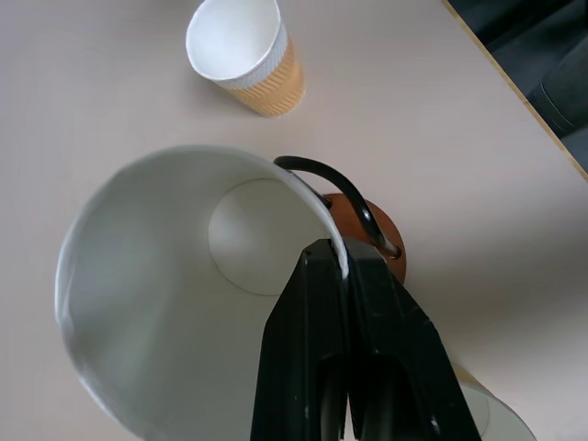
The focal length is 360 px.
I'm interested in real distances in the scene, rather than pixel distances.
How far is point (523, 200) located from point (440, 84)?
10.6cm

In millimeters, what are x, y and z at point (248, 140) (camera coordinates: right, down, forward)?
(-40, -71, 309)

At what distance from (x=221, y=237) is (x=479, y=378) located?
20.2 cm

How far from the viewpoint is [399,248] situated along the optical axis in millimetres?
259

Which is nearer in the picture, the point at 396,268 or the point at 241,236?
the point at 241,236

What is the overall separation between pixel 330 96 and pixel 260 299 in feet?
0.65

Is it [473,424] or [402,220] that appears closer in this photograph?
[473,424]

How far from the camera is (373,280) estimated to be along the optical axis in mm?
70

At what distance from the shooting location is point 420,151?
0.27m

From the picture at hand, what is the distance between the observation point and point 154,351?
105 mm

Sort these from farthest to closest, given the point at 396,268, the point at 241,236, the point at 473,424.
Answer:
the point at 396,268 → the point at 241,236 → the point at 473,424

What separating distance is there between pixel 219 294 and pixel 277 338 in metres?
0.10

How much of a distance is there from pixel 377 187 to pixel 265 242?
148 millimetres

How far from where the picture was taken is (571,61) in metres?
0.43

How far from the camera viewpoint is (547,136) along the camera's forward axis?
0.807 ft

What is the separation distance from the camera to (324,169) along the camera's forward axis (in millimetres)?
159

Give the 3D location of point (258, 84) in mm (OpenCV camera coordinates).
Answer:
(-25, -95, 247)

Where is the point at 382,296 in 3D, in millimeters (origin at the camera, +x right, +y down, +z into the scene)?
(16, 14, 67)

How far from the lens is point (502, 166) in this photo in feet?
0.83

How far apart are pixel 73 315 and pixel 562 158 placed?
291mm

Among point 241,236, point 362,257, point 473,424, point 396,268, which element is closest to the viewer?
point 473,424

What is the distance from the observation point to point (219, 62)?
256mm

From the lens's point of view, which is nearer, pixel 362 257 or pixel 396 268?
pixel 362 257
